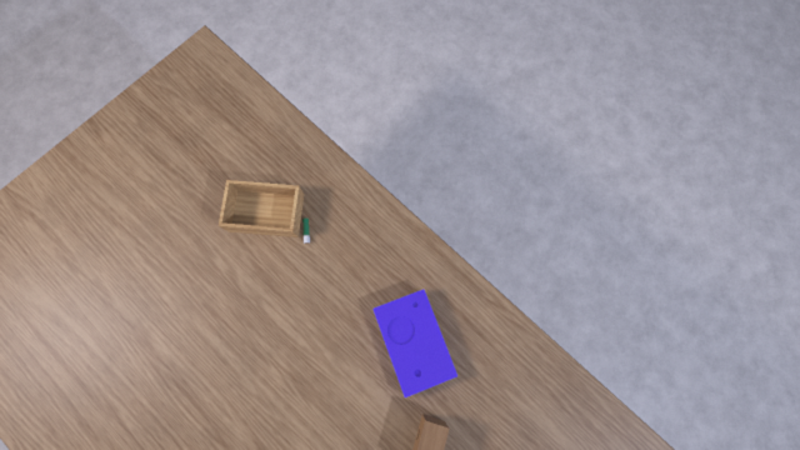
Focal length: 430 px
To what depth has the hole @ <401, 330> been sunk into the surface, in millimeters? 4 mm
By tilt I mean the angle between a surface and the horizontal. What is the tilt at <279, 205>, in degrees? 0°
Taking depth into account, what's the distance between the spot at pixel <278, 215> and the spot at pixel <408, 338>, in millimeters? 311 mm
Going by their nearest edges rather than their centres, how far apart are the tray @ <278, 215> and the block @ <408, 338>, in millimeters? 182 mm
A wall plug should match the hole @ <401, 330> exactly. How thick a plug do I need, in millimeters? 45 mm
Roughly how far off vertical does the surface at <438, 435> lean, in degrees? 90°
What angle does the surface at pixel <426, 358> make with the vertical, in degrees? 90°
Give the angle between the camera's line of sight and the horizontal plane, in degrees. 76°
